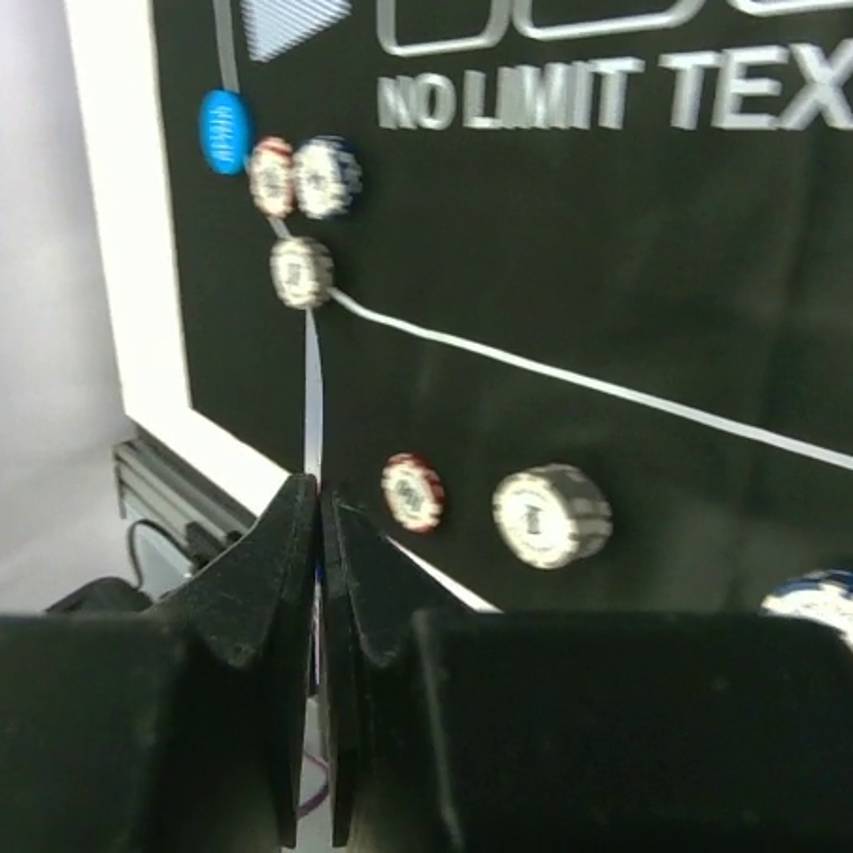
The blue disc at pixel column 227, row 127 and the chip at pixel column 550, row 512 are 31 centimetres apart.
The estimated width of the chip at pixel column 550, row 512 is 4 centimetres.
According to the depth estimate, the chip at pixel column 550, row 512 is 29 centimetres from the camera.
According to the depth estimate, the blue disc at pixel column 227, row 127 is 46 centimetres from the camera.
